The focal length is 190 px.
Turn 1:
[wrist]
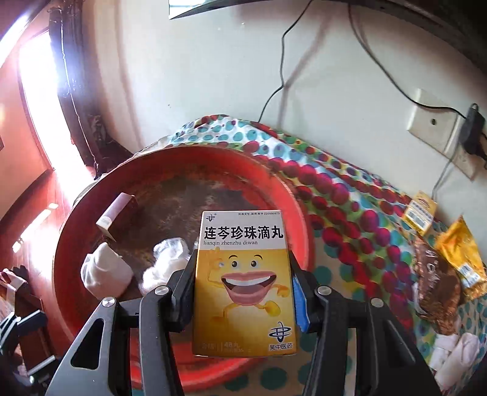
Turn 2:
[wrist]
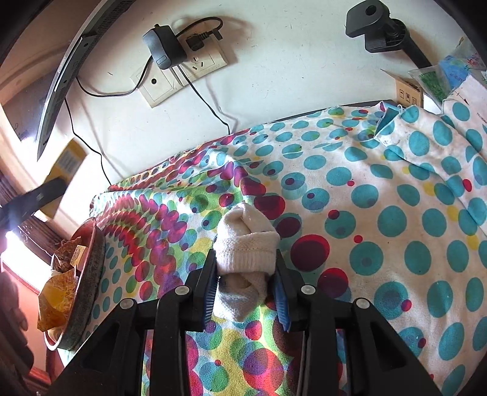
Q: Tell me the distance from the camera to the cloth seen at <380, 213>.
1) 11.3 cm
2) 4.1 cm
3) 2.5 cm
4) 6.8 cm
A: 1)
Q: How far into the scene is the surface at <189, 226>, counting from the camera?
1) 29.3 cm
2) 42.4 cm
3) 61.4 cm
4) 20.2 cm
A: 4)
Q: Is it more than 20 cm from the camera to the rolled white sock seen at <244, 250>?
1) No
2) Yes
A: 1)
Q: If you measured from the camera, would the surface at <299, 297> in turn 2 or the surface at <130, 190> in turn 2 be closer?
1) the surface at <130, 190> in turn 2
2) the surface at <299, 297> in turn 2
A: 2)
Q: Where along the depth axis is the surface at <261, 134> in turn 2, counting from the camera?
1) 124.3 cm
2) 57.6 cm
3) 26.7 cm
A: 3)
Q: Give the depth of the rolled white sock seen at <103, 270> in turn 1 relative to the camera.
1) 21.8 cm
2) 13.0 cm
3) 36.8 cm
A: 2)
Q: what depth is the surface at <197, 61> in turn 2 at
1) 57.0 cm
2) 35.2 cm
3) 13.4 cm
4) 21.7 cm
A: 4)
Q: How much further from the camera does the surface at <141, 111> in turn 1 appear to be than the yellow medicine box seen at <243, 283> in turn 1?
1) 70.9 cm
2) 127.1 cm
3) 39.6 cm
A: 1)
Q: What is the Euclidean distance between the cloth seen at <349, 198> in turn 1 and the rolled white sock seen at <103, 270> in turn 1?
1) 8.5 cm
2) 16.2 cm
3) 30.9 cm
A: 3)
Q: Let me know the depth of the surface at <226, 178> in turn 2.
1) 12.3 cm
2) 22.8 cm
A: 2)
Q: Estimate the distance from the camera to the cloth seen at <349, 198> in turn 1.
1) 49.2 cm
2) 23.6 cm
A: 2)
